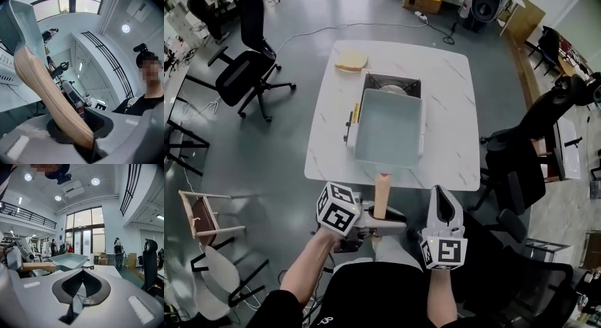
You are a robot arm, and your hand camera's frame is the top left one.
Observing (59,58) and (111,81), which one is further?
(59,58)

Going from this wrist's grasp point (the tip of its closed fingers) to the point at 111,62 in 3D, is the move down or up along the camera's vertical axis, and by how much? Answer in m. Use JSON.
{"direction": "up", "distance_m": 1.016}

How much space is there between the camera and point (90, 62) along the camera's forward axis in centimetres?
268.3

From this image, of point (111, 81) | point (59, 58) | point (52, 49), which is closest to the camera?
point (111, 81)

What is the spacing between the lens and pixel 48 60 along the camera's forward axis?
2.490m

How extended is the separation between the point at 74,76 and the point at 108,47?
329.3 cm

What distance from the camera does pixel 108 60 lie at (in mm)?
2163

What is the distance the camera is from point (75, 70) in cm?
422.1

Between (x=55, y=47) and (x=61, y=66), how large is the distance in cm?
286.9

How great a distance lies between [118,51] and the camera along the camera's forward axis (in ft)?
7.552

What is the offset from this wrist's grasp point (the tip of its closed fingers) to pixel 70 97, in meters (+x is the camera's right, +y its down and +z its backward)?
(-0.035, -0.004, -0.039)

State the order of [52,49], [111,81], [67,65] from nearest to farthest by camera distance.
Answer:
[67,65] → [111,81] → [52,49]

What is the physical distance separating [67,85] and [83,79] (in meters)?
3.916

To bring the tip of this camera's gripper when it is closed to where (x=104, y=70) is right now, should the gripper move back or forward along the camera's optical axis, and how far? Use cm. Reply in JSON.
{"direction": "forward", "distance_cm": 179.3}

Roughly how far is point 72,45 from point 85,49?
161.7cm

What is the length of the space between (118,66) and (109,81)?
1.106 metres

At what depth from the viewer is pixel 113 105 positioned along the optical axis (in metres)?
2.586

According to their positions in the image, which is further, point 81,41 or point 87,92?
point 87,92

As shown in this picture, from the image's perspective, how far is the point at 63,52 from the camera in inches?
120.54

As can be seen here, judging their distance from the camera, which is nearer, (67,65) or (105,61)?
(67,65)

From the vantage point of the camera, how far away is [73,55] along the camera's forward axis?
3750 mm

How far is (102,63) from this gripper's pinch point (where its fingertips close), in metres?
2.217

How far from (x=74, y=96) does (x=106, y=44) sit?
3.427m

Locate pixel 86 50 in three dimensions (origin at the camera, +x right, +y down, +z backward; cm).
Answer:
(23.2, -151.4, -209.1)

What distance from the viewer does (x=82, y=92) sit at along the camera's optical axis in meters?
4.212

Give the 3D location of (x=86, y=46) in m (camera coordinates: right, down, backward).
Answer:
(0.264, -1.685, -1.989)

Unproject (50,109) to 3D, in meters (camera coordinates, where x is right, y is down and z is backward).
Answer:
(-0.048, 0.043, -0.058)
